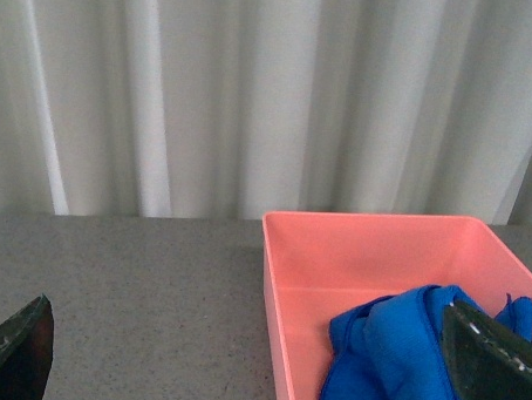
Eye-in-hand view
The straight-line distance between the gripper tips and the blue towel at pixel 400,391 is 350 millimetres.
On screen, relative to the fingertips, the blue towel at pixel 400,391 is lower.
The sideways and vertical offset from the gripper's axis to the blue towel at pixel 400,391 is 157 millimetres to the right and 255 millimetres down.
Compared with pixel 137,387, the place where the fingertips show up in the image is higher.
